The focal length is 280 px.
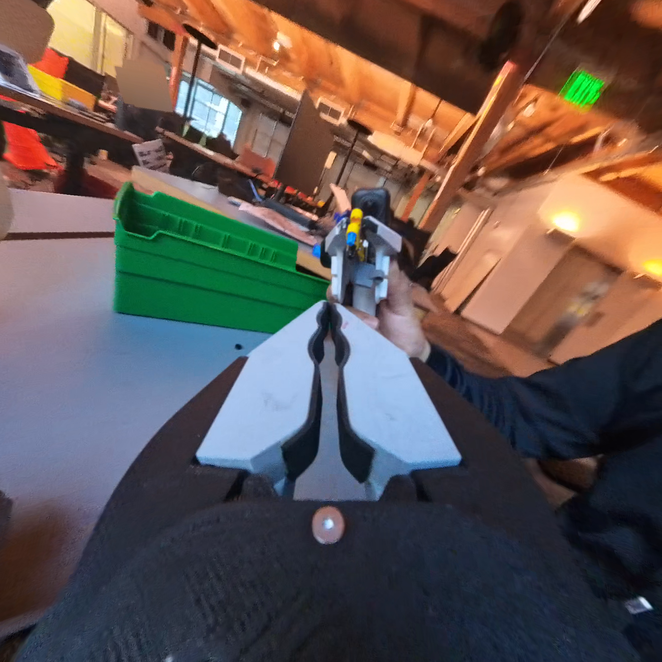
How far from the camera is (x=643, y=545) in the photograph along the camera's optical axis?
25.3 centimetres

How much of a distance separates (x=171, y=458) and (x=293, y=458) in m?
0.03

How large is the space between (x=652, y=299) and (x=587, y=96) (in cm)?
398.4

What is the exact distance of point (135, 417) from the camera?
205 mm

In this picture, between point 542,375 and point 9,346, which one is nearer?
point 9,346

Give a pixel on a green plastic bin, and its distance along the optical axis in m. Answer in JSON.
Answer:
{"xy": [200, 272], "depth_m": 0.305}

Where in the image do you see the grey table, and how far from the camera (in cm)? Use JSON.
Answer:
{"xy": [89, 358], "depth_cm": 23.2}

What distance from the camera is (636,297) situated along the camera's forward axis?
4.92 metres

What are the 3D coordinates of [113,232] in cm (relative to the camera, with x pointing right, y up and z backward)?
(-37.2, 16.9, -47.4)

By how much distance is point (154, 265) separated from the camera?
0.922 feet

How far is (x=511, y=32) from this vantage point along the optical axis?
266.9cm

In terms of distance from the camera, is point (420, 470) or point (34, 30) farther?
point (34, 30)

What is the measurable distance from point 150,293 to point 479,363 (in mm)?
3790

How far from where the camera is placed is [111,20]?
4.84 m

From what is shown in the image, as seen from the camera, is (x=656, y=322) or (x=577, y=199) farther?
(x=577, y=199)

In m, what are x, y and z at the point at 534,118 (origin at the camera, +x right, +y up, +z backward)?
(3.183, 3.317, -4.334)

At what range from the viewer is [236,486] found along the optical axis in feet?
0.20

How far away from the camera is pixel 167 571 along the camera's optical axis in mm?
44

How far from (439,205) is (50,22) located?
3.52m
